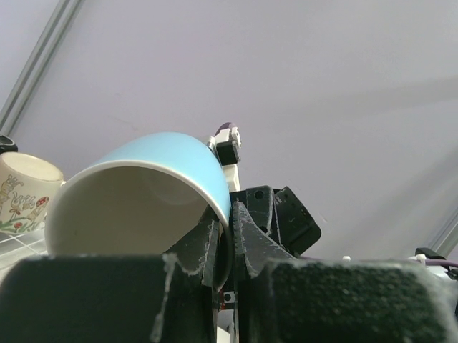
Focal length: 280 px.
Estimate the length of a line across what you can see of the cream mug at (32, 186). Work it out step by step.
Physical size: about 13.5 cm
Opposite edges: (32, 156), (32, 230)
Size in pixels = 230 - 156 = 74 px
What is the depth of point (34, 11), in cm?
59.0
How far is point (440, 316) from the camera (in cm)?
3.0
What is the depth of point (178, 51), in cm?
62.9
